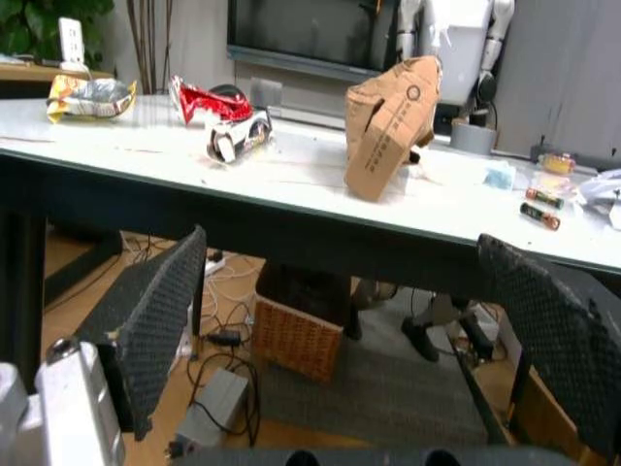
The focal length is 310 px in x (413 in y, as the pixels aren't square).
- the wicker basket seen at (289, 337) overall length: 292 mm
- lens-to-brown paper bag seen at (391, 107) distance: 283 mm
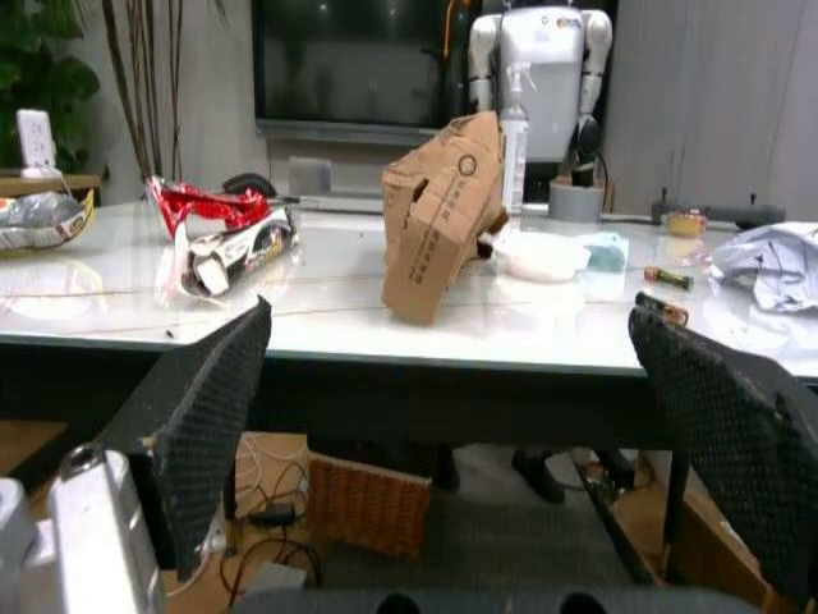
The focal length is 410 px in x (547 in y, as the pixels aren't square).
- lens-to-wicker basket seen at (367, 505) distance: 1021 mm
